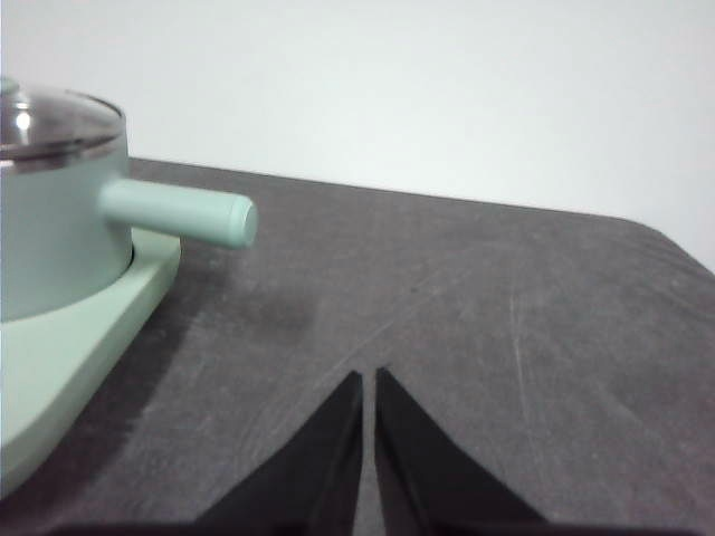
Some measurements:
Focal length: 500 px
Q1. Is 400 mm more than the distance from the fingertips to the lid near (75,131)?
a) Yes
b) No
A1. a

